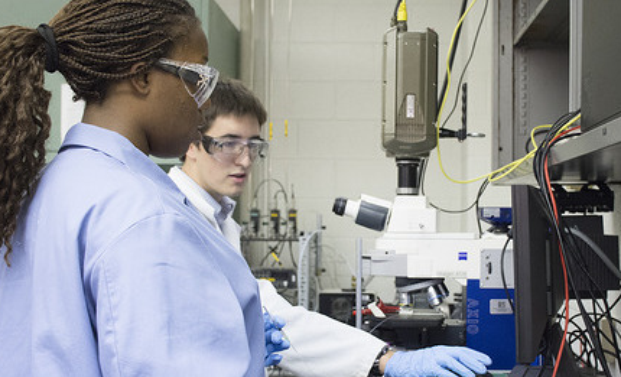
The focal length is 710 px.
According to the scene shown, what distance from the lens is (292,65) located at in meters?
3.72

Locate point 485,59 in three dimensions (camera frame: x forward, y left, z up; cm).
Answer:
(334, -83, 61)

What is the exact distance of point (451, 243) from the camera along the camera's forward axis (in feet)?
6.02

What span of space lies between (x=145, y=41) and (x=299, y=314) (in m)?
0.98

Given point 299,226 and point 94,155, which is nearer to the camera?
point 94,155

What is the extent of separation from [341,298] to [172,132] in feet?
5.76

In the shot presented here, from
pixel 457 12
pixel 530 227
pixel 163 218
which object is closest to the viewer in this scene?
pixel 163 218

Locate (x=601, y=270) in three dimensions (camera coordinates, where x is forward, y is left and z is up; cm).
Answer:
(128, -54, -15)

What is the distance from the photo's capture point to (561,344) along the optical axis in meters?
1.19

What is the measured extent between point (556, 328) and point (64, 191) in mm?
914

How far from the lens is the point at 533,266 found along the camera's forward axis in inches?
43.7

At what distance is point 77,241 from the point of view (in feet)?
2.55

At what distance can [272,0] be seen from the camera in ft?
12.2

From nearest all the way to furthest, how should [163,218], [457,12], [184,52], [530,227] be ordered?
[163,218] → [184,52] → [530,227] → [457,12]

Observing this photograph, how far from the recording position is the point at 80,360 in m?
0.76

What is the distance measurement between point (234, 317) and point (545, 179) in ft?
1.76

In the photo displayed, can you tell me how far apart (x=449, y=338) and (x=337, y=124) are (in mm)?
1962

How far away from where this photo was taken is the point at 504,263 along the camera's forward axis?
161 centimetres

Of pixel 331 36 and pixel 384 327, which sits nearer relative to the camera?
pixel 384 327

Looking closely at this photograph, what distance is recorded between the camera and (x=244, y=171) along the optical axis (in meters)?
1.80

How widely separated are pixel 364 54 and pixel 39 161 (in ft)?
9.72

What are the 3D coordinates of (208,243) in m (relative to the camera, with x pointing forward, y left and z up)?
(0.84, 0.12, -0.07)

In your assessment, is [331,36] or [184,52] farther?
[331,36]
